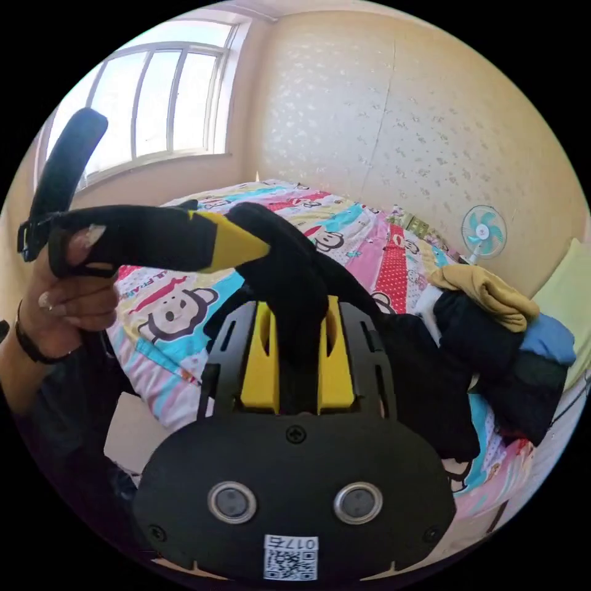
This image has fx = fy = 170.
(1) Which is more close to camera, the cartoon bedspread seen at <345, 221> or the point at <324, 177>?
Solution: The cartoon bedspread seen at <345, 221>
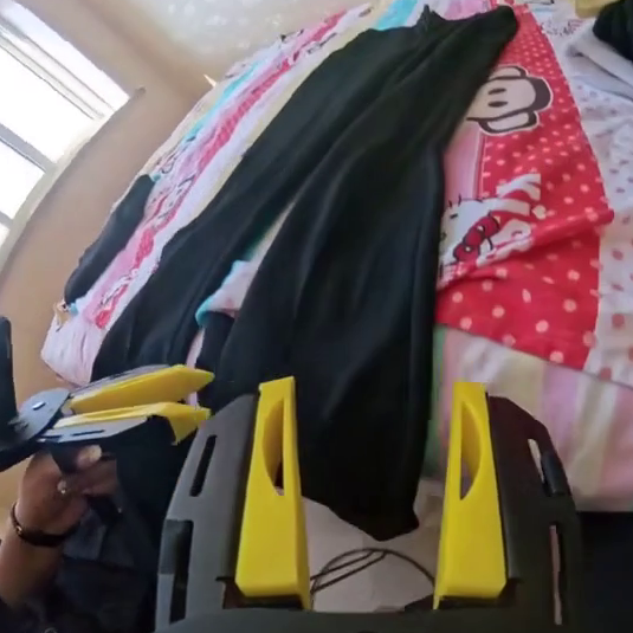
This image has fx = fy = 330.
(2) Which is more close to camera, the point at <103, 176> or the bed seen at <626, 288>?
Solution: The bed seen at <626, 288>
